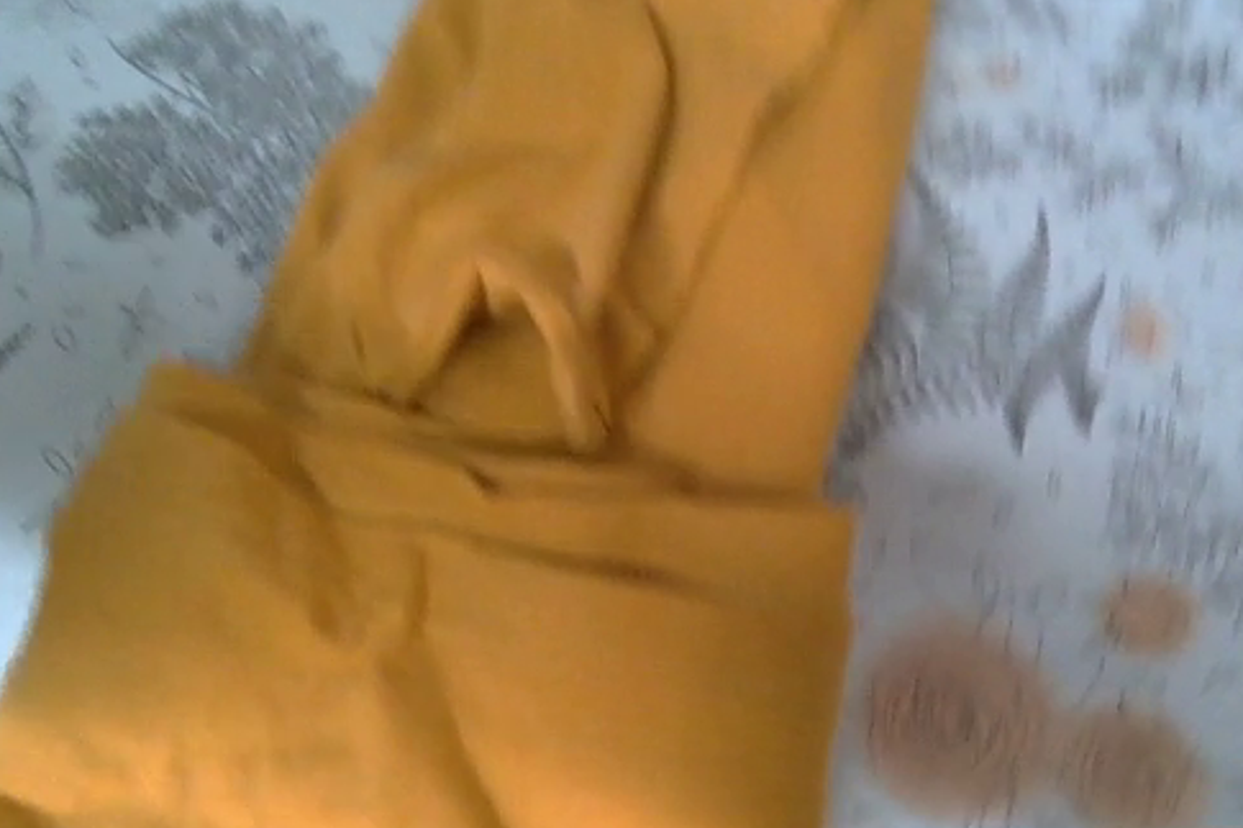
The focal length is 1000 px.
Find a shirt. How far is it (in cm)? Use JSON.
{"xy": [518, 639], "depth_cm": 19.8}
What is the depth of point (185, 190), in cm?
27.7
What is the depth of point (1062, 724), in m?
0.232
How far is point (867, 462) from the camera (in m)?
0.255
